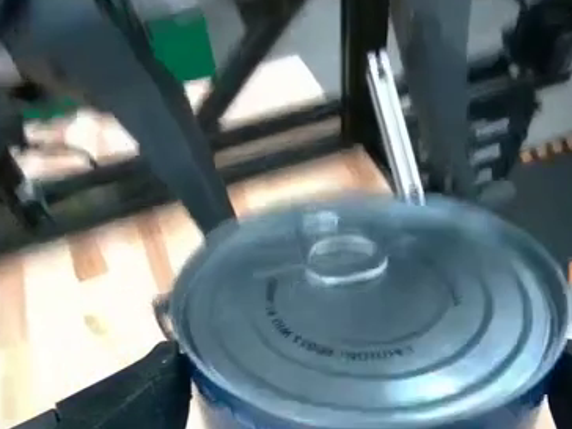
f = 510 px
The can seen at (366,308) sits 0.7 inches from the gripper's fingertips.
